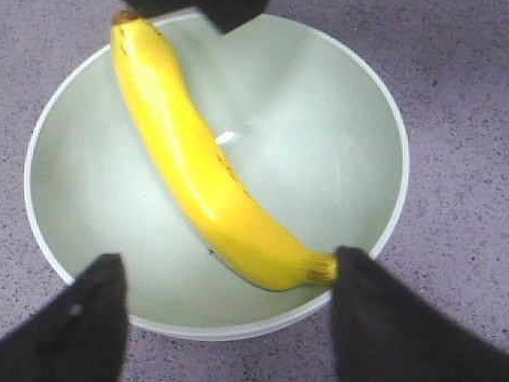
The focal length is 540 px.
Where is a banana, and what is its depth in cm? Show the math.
Pixel: (239, 230)
Endpoints: (111, 43), (298, 285)
Size in pixels = √((298 - 111)² + (285 - 43)²) = 306 px
True size ≈ 16.7 cm
Depth = focal length × true size / size in pixels = 540 × 16.7 / 306 = 29.5 cm
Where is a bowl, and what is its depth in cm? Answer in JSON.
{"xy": [305, 121], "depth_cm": 34.6}
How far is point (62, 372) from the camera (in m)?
0.07
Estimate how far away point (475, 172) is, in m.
0.37
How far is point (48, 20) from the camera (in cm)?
47.3
